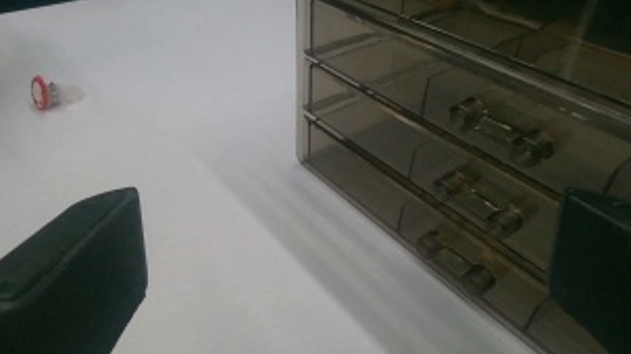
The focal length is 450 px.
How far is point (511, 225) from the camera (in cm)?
16.2
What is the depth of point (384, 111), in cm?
20.3
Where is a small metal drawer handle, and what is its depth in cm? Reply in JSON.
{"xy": [529, 142], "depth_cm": 14.2}
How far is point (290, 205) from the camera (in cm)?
25.0
